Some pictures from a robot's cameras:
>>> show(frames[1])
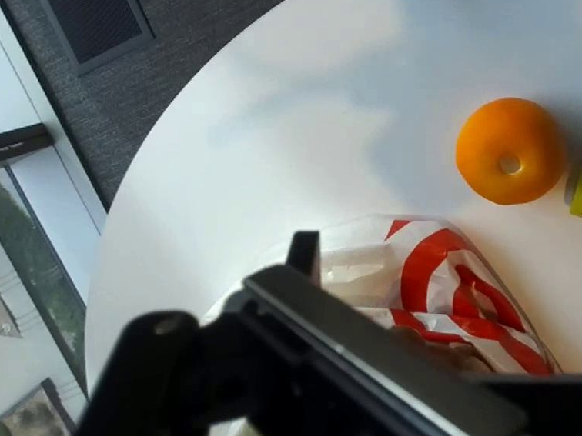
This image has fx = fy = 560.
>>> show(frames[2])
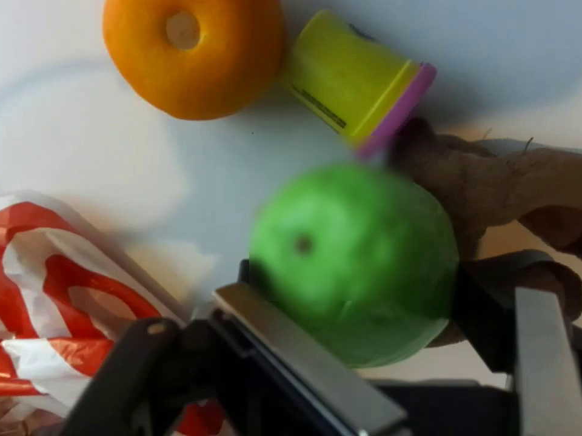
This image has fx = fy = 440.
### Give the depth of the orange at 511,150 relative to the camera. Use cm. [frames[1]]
38.2 cm

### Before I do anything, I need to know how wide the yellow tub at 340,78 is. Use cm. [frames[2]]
3.8 cm

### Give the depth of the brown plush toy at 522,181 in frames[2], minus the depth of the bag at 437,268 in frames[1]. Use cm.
-24.3 cm

